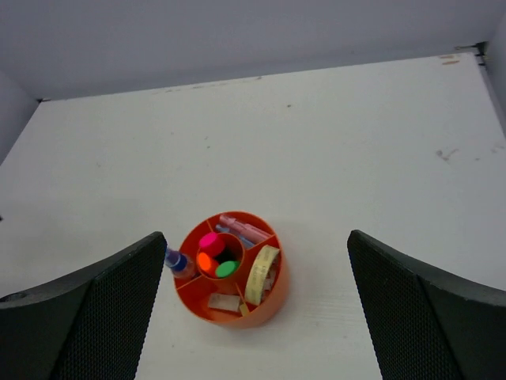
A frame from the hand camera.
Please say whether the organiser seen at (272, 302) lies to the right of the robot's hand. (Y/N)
Y.
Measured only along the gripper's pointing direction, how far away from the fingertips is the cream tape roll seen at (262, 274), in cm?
7.1 centimetres.
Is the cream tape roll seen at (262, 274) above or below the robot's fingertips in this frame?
Below.
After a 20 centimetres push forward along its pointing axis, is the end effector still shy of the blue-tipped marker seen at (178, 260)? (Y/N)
N.
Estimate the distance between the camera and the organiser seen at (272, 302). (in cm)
38.5 centimetres.
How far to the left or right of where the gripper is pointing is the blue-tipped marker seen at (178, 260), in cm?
9.6 centimetres left.
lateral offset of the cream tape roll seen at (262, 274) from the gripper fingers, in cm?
0.4 centimetres right.
